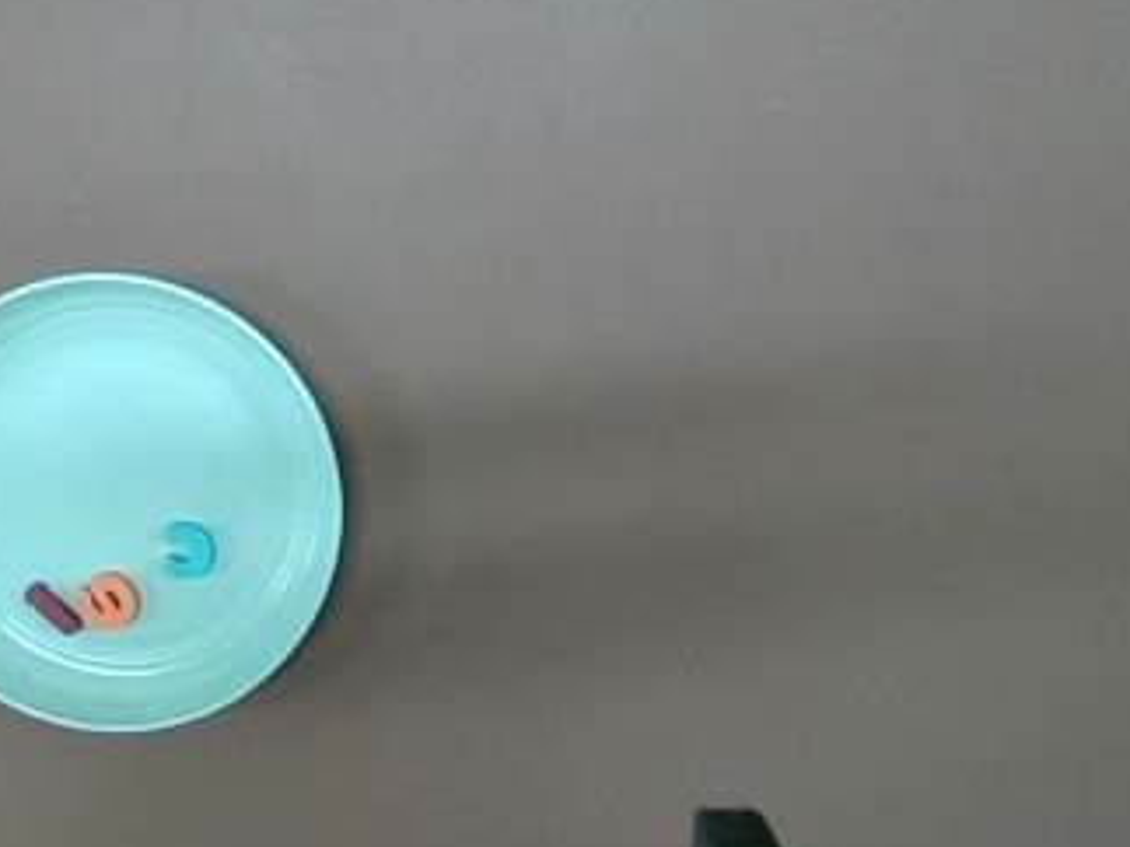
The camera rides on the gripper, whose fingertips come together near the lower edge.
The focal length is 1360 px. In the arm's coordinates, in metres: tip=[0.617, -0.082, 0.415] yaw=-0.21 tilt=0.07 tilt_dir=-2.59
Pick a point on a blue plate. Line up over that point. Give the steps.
Blue plate: pixel (96, 414)
Where the gripper would land: (411, 334)
Error right in the image ≈ -0.136 m
Error up in the image ≈ -0.032 m
Image right, in the arm's axes = (cos(yaw), sin(yaw)) = (cos(-0.21), sin(-0.21)) = (0.978, -0.208)
Image up, in the arm's axes = (-sin(yaw), cos(yaw)) = (0.208, 0.978)
Move = error right × image right + error up × image up = -0.136 × (0.978, -0.208) + (-0.032) × (0.208, 0.978) = (-0.140, -0.003) m
Target = tip + move = (0.617, -0.082) + (-0.140, -0.003) = (0.477, -0.085) m
Length of the move = √((-0.140)² + (-0.003)²) = 0.140 m
Lined up already (within 0.02 m)? 0.140 ≥ 0.02, so no
